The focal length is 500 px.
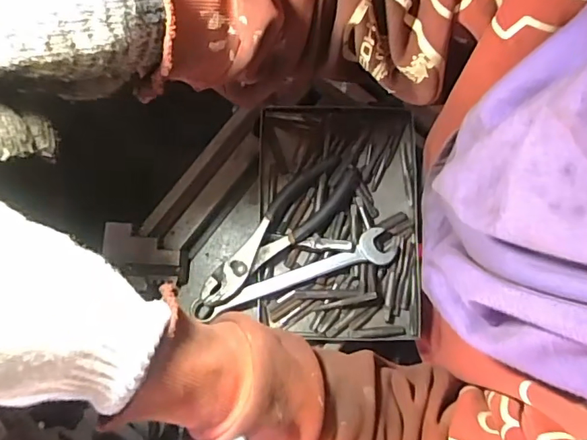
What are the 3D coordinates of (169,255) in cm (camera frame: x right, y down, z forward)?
(-12.3, 3.5, 49.8)

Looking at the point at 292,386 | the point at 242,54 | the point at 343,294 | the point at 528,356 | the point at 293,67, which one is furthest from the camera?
the point at 343,294

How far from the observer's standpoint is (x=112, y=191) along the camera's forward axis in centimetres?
50.4

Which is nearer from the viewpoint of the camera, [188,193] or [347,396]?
[347,396]

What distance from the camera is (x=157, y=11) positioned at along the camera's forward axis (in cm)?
25.3

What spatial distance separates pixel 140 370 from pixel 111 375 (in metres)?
0.012

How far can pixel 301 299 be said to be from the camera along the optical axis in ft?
1.636

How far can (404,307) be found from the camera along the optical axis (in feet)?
1.634

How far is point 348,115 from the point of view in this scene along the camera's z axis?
535 millimetres

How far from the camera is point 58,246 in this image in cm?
22.1

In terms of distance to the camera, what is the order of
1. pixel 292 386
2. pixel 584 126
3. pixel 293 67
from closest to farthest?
1. pixel 584 126
2. pixel 292 386
3. pixel 293 67

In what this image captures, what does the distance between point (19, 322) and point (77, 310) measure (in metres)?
0.023

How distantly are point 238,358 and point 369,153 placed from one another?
32.6 centimetres

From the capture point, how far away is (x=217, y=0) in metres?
0.274

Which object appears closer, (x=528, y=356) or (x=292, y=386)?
(x=528, y=356)

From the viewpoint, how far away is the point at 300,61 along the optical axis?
13.30 inches

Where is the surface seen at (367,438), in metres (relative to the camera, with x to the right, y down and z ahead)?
(0.041, 0.122, 0.277)

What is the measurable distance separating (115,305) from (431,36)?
259 millimetres

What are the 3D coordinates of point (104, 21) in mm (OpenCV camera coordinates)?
(-88, -92, 231)

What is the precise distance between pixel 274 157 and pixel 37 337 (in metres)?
0.346

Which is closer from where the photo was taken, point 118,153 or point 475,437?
point 475,437

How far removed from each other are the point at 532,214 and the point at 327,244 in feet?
0.906

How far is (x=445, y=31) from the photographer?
326 mm
